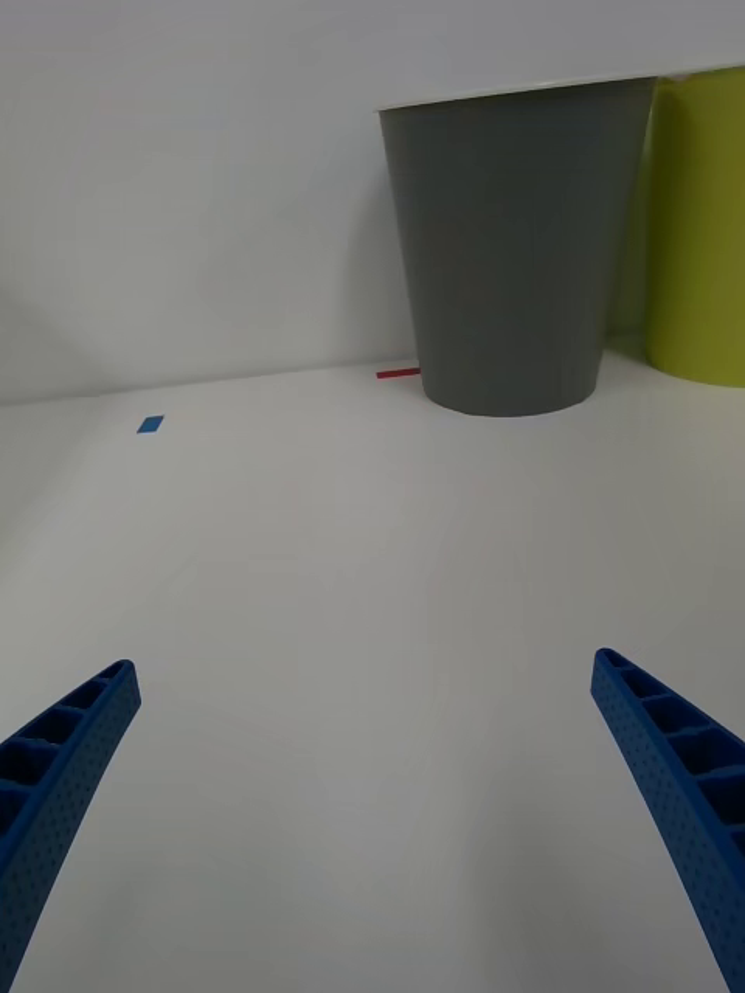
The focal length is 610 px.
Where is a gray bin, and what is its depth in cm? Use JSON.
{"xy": [511, 239], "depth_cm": 42.0}
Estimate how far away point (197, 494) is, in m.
0.445
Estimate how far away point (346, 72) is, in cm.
51.8
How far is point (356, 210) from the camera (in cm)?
57.5
